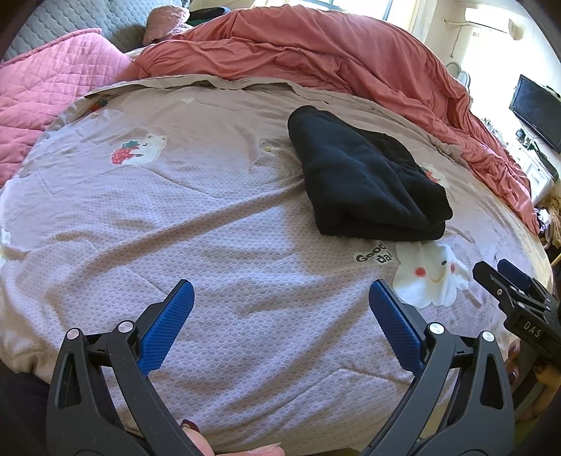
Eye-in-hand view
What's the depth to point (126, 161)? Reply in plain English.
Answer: The scene depth at point (126, 161) is 24.6 cm.
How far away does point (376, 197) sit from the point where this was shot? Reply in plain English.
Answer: Point (376, 197) lies at roughly 19.6 cm from the camera.
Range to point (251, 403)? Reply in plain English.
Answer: Point (251, 403) has a depth from the camera of 10.2 cm.
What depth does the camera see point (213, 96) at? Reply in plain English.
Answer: In this image, the depth of point (213, 96) is roughly 43.6 cm.
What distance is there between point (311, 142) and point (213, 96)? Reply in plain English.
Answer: The vector from point (311, 142) to point (213, 96) has a length of 34.3 cm.
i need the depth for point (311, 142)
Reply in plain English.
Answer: Point (311, 142) appears at a camera distance of 24.7 cm.
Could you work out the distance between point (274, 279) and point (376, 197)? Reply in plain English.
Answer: The straight-line distance between point (274, 279) and point (376, 197) is 12.5 cm.
